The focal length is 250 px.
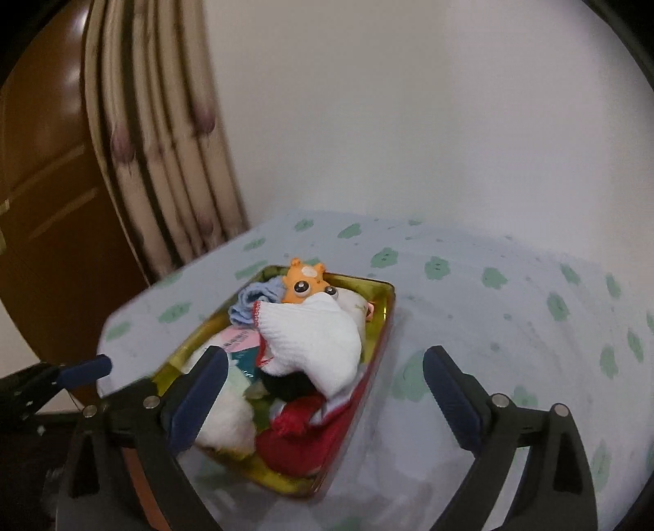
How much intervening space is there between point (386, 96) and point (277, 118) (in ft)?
1.038

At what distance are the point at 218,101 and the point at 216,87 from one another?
2.22 inches

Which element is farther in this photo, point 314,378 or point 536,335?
point 536,335

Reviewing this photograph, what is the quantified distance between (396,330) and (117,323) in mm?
466

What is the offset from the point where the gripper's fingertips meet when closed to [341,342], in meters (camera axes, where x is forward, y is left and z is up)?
(0.057, -0.011, -0.013)

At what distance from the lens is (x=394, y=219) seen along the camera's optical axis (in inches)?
22.22

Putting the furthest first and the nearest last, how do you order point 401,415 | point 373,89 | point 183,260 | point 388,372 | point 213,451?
point 183,260
point 373,89
point 388,372
point 401,415
point 213,451

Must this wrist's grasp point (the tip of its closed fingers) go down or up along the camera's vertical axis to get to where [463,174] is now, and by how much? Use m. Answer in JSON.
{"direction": "up", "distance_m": 0.249}

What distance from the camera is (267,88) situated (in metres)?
0.548

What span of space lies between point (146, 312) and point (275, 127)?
0.572 meters

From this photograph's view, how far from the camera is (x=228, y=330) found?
0.838 feet

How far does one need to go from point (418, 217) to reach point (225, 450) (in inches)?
22.07

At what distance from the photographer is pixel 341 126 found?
0.522 m

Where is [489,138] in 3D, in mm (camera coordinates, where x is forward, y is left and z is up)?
(355, -315, 265)

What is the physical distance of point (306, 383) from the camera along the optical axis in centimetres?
17.8

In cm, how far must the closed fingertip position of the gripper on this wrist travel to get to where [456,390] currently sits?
7.1

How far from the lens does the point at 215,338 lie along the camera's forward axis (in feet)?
0.800

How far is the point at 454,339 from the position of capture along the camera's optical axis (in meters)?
0.258

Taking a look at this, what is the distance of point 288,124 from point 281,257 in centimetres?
39.1

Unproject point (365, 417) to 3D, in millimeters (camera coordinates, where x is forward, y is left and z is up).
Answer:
(200, -36, -126)

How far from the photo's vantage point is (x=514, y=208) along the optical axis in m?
0.399

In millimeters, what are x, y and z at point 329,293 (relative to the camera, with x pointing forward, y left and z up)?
(256, -4, -17)

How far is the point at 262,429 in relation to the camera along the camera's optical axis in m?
0.182

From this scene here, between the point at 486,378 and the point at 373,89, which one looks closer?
the point at 486,378

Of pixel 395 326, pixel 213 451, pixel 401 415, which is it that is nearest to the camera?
pixel 213 451

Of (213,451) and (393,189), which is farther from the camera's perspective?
(393,189)

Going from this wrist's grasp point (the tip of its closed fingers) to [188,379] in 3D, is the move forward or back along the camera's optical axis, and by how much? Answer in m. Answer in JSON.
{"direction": "back", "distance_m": 0.052}
